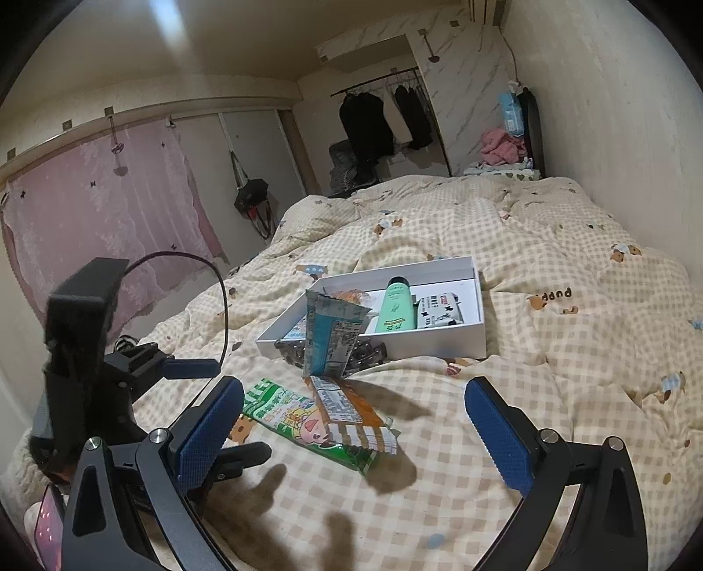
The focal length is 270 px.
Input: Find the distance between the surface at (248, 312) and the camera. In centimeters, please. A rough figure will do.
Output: 46
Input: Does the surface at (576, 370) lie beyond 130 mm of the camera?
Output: yep
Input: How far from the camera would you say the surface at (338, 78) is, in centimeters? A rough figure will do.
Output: 209
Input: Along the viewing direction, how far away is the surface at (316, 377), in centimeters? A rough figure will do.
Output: 23
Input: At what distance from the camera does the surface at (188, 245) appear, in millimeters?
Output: 1542
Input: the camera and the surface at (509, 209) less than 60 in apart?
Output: yep
